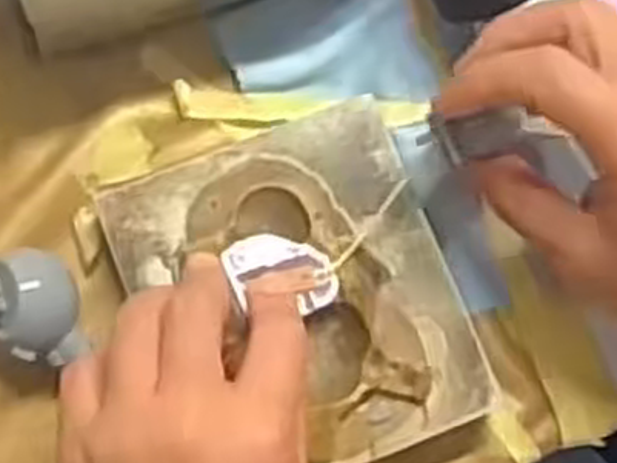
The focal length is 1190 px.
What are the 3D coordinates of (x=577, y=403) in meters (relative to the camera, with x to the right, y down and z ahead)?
(0.095, 0.061, 0.430)

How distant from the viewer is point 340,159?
1.347 ft

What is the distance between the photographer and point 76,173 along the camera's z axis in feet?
1.38

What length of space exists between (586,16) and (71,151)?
0.596ft

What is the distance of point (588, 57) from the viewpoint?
0.37 meters

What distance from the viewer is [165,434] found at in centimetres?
32.5

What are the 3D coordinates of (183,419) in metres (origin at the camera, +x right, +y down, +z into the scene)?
(-0.034, 0.052, 0.326)

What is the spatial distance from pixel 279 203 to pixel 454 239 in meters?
0.07

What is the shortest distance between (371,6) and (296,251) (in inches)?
4.18

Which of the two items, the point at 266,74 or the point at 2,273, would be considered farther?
the point at 266,74

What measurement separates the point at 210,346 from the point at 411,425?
91mm

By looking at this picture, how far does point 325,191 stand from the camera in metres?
0.41

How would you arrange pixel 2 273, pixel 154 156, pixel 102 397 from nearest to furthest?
pixel 102 397, pixel 2 273, pixel 154 156

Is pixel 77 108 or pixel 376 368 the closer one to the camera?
pixel 376 368

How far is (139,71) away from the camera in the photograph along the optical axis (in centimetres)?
44.0

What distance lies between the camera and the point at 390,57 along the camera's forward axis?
444 mm

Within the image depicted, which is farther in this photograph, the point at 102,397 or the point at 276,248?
the point at 276,248

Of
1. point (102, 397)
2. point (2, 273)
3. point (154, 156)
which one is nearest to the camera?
point (102, 397)

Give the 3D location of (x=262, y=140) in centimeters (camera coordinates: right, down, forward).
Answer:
(-1.6, -3.1, 41.0)

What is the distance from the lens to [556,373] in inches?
16.96

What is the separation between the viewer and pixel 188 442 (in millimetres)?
324

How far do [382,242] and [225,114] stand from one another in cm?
7.7

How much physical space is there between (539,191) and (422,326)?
2.36 inches
